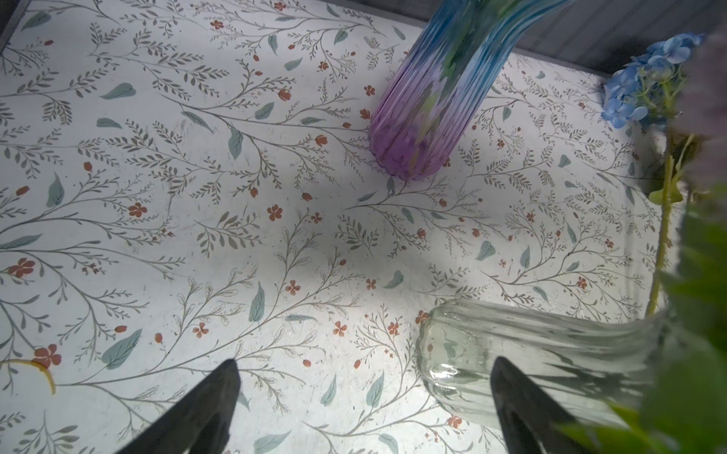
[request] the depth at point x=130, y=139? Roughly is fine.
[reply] about 27 centimetres
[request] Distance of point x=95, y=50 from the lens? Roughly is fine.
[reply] about 29 centimetres
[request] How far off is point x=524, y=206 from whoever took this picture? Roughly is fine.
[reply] about 36 centimetres
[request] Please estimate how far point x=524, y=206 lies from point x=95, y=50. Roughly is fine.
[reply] about 56 centimetres
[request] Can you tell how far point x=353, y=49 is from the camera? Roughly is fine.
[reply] about 38 centimetres
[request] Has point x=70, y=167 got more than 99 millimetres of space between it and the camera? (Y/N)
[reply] Y
